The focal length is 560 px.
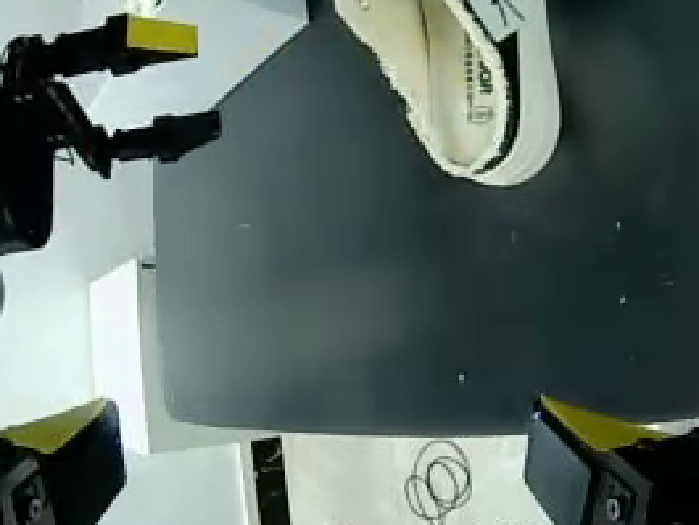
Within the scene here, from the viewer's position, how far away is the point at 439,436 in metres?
0.375

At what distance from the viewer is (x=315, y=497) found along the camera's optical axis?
164.5cm

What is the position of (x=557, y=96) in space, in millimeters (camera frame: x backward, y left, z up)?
(-307, -126, 97)

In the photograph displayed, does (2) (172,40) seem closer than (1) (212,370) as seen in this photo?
Yes

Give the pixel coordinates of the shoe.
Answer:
(457, 38)

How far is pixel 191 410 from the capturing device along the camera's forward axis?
2.174 feet

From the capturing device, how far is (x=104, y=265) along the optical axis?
5.013 feet

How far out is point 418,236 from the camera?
395 millimetres

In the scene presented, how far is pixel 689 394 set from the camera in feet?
0.808

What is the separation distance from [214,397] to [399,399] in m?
0.292

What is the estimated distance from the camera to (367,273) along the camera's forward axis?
0.434 metres

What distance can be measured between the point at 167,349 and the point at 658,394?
2.035 ft

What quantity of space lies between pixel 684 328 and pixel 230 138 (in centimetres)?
50.3

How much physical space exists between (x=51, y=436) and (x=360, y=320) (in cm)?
35.9

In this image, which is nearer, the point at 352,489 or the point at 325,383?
the point at 325,383

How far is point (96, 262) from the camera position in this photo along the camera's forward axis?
1.512 metres

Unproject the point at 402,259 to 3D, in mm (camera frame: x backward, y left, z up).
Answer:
(-406, -38, 2)

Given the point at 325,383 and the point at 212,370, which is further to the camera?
the point at 212,370
